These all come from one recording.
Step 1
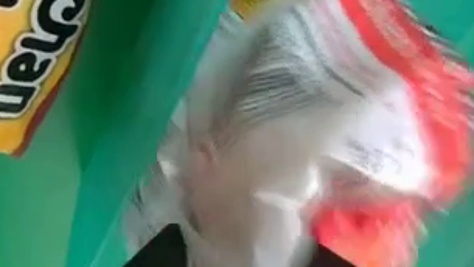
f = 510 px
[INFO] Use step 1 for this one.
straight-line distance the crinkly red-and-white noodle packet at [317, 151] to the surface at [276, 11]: 3 centimetres
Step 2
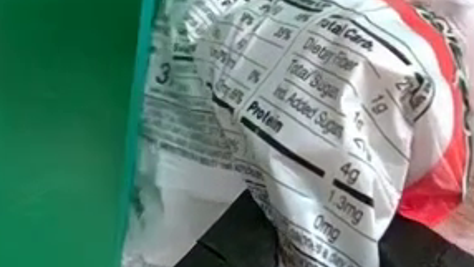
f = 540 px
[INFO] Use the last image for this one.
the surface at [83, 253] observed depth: 20 centimetres
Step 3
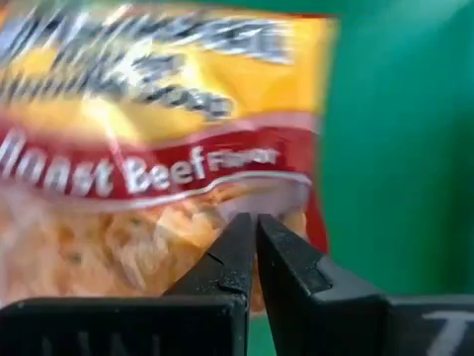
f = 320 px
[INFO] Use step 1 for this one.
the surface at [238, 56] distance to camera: 10 centimetres
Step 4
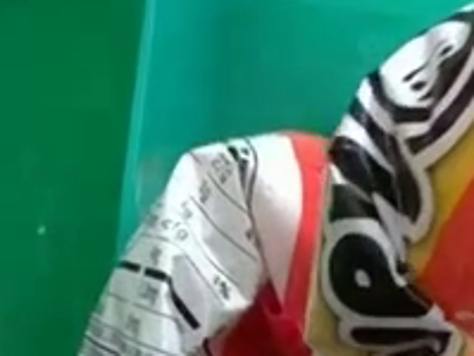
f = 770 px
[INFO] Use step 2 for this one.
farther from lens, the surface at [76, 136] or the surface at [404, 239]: The surface at [76, 136]
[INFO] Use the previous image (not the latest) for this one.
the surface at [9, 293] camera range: 11 centimetres
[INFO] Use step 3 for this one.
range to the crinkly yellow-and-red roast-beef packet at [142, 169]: 11 centimetres
